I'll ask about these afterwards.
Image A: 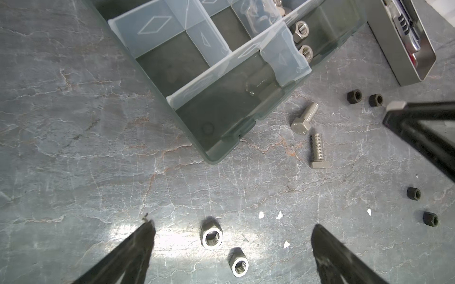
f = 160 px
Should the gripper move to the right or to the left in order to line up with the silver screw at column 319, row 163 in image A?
Right
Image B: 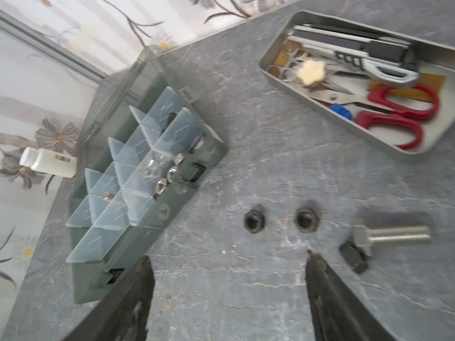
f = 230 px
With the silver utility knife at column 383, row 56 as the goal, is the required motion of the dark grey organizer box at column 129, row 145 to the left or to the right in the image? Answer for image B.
Right
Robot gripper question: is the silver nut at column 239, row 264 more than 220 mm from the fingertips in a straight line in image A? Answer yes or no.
No
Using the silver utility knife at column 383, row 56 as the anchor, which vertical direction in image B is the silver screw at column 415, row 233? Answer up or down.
Down
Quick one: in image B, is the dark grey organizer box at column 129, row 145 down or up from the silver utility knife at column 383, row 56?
Down
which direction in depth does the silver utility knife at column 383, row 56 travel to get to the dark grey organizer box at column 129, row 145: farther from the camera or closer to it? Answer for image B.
Farther
